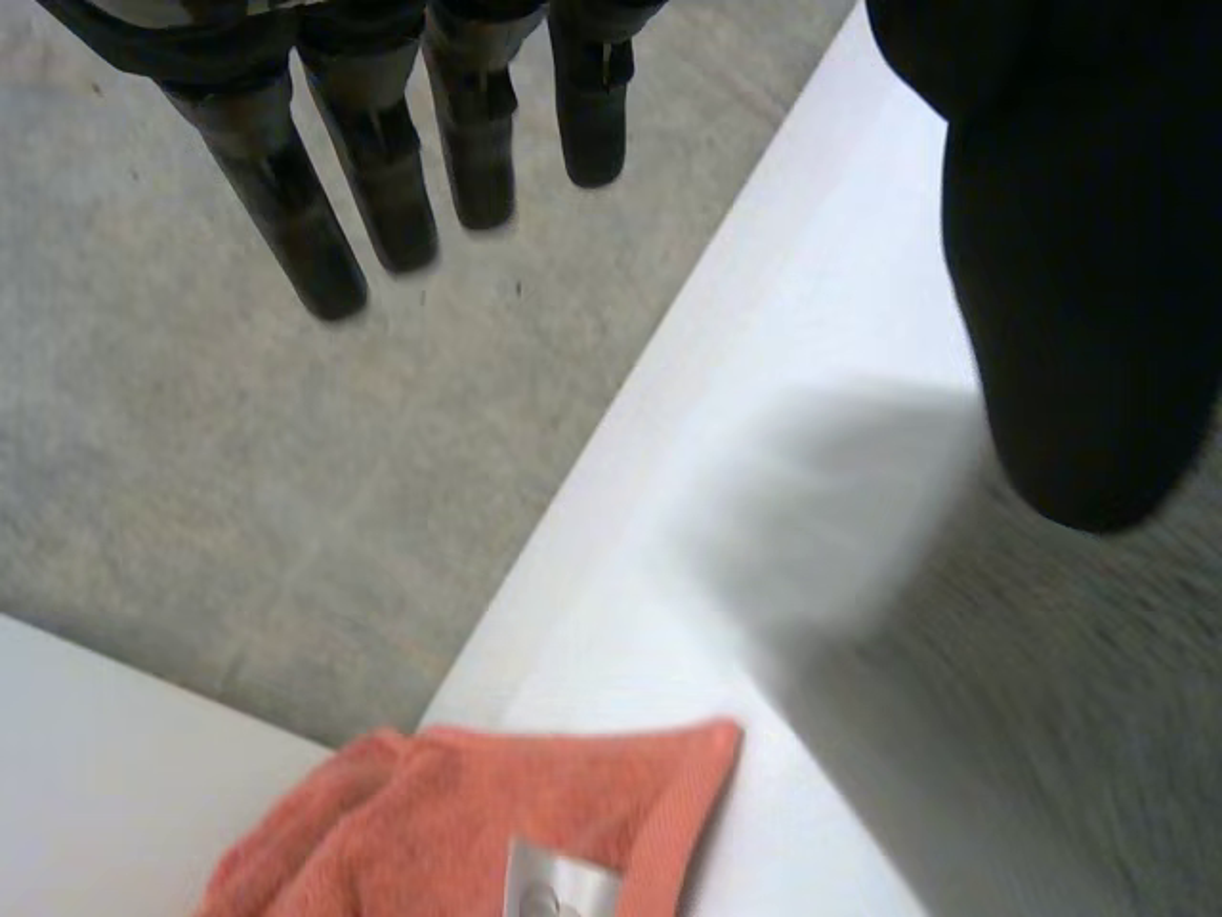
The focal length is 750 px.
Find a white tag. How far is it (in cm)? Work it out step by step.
Pixel: (548, 883)
Edge pixels: (509, 877), (619, 887)
Span in the image = sqrt((619 - 509)^2 + (887 - 877)^2) = 110 px
True span ≈ 2.8 cm
Depth = focal length * true span / span in the image = 750 * 2.8 / 110 = 19.1 cm
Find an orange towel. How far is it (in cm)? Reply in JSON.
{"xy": [401, 830], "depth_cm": 30.9}
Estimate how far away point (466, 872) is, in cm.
28.3
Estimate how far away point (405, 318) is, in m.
0.512
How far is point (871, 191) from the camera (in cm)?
32.8
